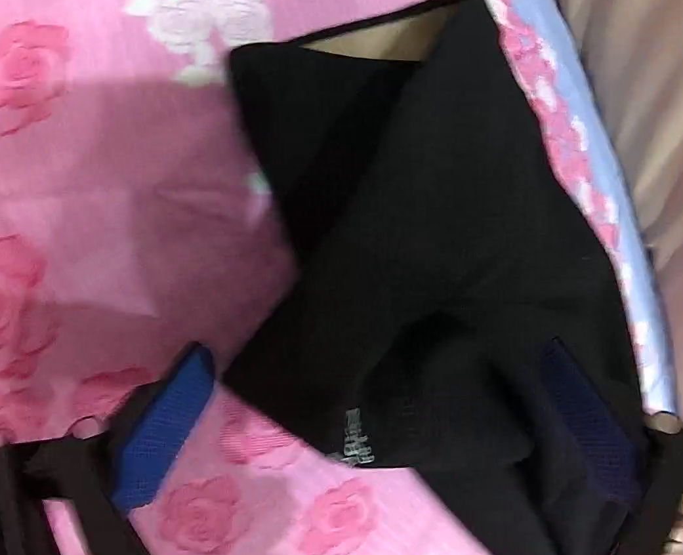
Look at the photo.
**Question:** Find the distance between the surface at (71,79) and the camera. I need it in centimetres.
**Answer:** 9.6

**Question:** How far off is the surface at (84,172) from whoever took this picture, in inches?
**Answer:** 4.0

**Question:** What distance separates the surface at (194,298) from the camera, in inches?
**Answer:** 4.8

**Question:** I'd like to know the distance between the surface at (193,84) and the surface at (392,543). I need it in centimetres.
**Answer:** 21.4

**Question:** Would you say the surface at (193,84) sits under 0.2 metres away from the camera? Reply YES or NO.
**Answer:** YES

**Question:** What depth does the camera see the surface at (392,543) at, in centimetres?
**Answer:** 16.5

